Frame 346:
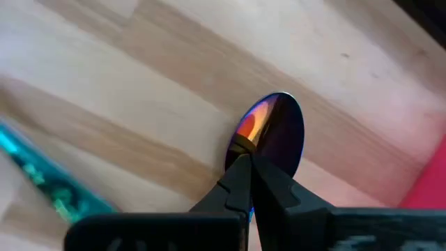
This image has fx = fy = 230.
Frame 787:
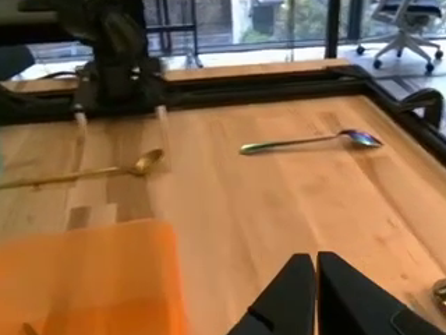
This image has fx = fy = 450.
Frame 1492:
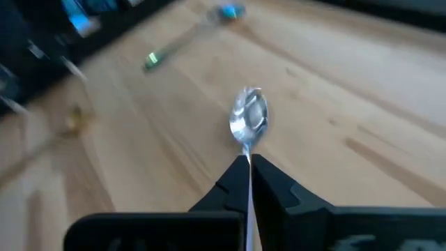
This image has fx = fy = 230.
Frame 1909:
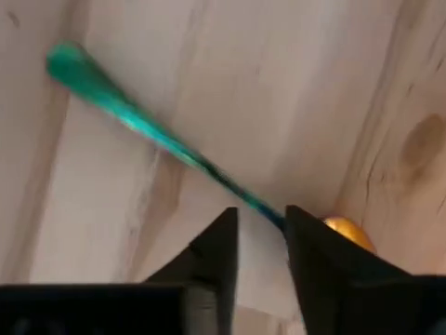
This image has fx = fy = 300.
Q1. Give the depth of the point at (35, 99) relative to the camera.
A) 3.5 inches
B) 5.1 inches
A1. B

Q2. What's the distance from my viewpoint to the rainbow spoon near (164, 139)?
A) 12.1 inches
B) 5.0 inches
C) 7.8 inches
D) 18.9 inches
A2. B

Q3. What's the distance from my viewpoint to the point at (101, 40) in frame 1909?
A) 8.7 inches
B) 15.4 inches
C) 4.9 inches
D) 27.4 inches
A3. C

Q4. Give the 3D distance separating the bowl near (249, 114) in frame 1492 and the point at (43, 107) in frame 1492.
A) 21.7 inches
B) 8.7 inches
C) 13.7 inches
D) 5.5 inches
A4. C

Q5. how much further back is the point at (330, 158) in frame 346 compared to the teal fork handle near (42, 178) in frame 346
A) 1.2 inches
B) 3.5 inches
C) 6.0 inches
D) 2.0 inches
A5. A

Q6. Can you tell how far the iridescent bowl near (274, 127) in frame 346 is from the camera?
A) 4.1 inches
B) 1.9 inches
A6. A

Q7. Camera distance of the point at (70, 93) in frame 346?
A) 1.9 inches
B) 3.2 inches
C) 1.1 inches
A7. B

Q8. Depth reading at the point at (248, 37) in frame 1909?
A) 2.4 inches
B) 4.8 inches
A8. B

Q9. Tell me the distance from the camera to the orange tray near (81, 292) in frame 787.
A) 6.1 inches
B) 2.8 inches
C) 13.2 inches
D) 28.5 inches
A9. C

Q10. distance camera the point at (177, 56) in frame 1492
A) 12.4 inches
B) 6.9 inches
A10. A

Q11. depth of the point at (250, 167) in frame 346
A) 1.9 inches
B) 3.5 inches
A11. B

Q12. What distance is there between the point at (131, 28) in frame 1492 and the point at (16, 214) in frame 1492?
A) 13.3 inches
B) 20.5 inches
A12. A

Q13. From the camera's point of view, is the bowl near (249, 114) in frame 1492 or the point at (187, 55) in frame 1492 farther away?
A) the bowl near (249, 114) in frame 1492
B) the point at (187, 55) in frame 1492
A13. B

